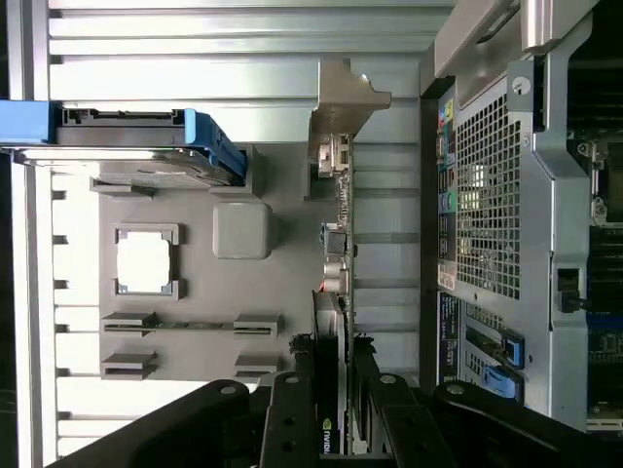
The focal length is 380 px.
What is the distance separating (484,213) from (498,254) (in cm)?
3.1

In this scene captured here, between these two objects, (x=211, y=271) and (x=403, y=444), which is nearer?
(x=403, y=444)

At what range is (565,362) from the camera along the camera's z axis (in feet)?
0.553

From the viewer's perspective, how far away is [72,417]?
0.346 meters

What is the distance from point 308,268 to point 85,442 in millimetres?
260

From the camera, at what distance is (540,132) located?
7.16 inches

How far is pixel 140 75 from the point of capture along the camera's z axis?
337 mm

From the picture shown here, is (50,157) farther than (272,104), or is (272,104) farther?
(272,104)

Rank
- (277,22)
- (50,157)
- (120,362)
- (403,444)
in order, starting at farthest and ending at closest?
(277,22)
(120,362)
(50,157)
(403,444)

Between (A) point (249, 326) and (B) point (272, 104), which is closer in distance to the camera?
(A) point (249, 326)

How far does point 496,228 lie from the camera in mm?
217

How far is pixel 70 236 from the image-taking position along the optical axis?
0.341 metres

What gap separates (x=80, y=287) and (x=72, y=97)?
0.170 metres

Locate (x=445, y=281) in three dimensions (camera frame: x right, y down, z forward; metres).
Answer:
(0.107, 0.034, 0.303)

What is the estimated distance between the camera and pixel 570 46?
18.1 centimetres

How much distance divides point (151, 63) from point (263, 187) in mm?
150

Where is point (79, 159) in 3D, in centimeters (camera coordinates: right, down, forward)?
(-11.4, -3.9, 18.7)

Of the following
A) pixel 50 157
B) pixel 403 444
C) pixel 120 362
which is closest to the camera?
pixel 403 444

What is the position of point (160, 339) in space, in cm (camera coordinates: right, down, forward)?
(-13.1, 8.8, 33.3)

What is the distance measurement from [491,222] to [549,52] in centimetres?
9.3

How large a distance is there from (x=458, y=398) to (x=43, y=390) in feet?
1.272

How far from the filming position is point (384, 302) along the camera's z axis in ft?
1.104

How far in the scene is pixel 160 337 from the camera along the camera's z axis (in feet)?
1.094
